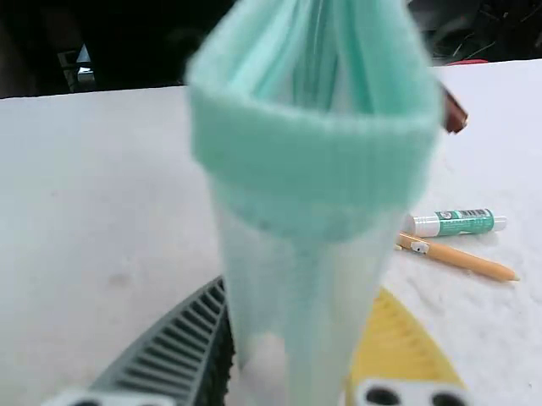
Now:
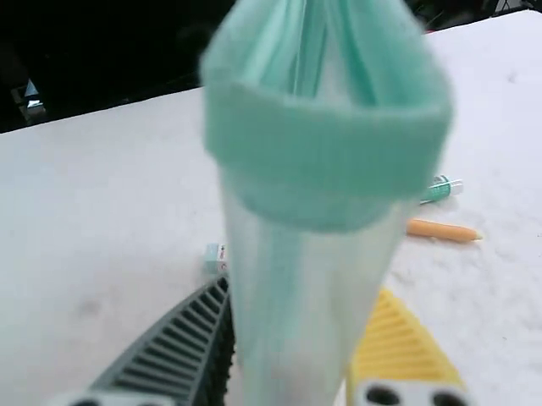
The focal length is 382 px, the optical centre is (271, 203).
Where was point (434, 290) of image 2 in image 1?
[464, 323]
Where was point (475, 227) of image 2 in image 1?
[513, 267]
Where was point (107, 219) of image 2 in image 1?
[147, 195]
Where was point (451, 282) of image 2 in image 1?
[482, 317]
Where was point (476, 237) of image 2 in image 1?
[513, 277]
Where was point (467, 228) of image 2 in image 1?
[502, 266]
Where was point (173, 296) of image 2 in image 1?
[201, 281]
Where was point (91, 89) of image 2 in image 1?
[143, 66]
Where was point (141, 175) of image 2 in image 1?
[185, 158]
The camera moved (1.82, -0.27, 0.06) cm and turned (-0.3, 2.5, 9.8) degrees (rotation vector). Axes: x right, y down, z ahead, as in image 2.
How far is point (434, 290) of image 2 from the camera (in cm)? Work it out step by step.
Match in image 1: (464, 323)
Lens distortion: small
Without the rotation = (464, 323) rotated by (0.3, -2.5, -9.8) degrees = (460, 286)
Parallax in x = 460 - 434 = 26 px
Pixels from centre = 460 - 271 = 189 px
Depth = (focal length * move right - pixels from centre * move ahead) / parallax = (382 * 1.82 - 189 * 0.06) / 26 = (695.24 - 11.34) / 26 = 683.9 / 26 = 26.3 cm
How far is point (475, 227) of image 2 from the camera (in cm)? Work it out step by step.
Match in image 1: (513, 267)
Lens distortion: small
Without the rotation = (513, 267) rotated by (0.3, -2.5, -9.8) degrees = (497, 224)
Parallax in x = 497 - 475 = 22 px
Pixels from centre = 497 - 271 = 226 px
Depth = (focal length * move right - pixels from centre * move ahead) / parallax = (382 * 1.82 - 226 * 0.06) / 22 = (695.24 - 13.56) / 22 = 681.68 / 22 = 31.0 cm
